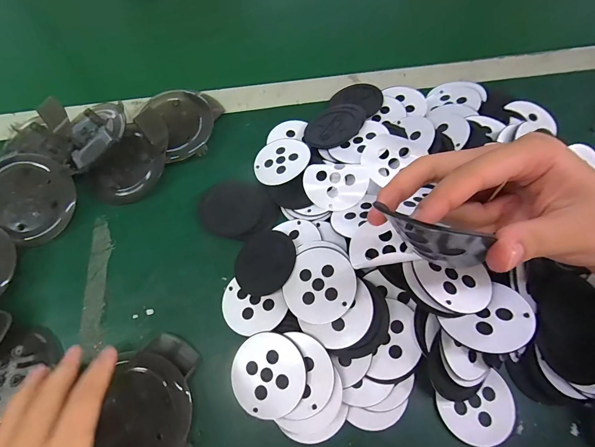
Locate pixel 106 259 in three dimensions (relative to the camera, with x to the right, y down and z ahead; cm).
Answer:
(-18.5, 3.5, 29.1)

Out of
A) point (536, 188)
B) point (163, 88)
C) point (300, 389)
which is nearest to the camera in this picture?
point (536, 188)

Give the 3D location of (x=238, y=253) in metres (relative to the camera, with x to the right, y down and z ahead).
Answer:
(-0.058, 0.030, 0.294)

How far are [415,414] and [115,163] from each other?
0.364 m

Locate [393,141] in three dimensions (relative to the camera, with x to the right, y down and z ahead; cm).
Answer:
(9.2, -7.8, 29.5)

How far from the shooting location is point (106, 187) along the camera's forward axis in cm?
31.2

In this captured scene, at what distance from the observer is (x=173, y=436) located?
224 millimetres

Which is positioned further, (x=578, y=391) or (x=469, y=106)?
(x=469, y=106)

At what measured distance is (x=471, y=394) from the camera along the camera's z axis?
24.8cm

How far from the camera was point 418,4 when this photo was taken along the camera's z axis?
91.4cm

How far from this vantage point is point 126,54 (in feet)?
2.715

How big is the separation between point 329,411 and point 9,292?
0.967 ft

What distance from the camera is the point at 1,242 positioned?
11.02 inches

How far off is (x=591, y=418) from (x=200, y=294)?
1.116 ft

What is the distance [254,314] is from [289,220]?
0.095 meters

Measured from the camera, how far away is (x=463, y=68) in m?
0.393

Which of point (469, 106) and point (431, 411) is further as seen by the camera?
point (469, 106)

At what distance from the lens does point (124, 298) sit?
278mm

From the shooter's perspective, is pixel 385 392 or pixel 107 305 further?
pixel 107 305

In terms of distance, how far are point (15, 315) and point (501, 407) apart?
41.8cm

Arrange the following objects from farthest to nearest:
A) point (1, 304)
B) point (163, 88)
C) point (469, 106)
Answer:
point (163, 88), point (469, 106), point (1, 304)

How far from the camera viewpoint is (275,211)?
1.017 ft

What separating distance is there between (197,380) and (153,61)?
88.8 centimetres
